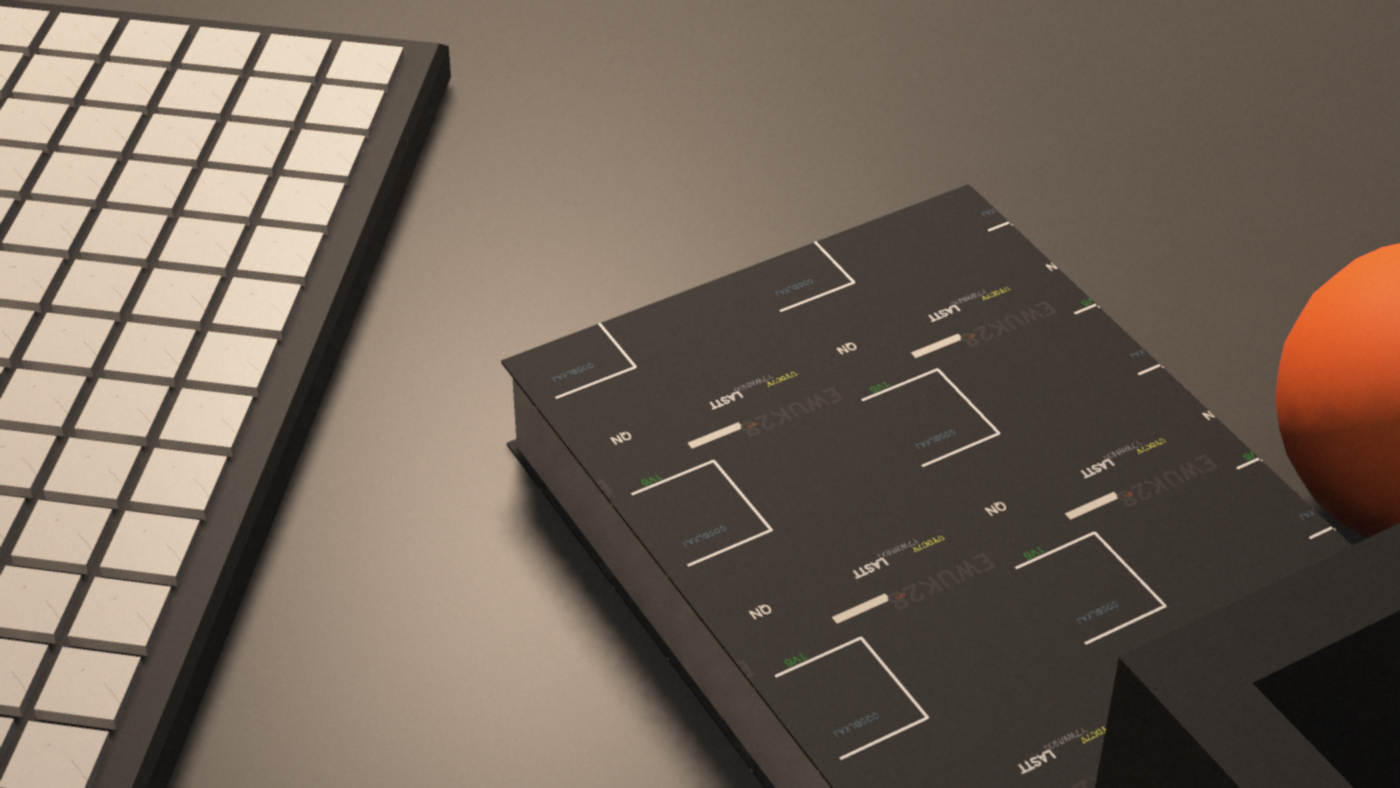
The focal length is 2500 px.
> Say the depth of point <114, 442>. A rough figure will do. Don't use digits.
fifty-four centimetres
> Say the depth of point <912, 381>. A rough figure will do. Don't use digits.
fifty-four centimetres
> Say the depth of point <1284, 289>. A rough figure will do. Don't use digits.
sixty centimetres
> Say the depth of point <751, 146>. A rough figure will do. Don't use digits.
sixty-four centimetres
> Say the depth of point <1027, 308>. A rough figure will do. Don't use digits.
fifty-six centimetres
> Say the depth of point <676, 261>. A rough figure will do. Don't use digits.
sixty-one centimetres
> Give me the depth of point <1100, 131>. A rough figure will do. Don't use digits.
sixty-five centimetres
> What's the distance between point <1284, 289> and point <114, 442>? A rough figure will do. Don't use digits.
twenty-eight centimetres
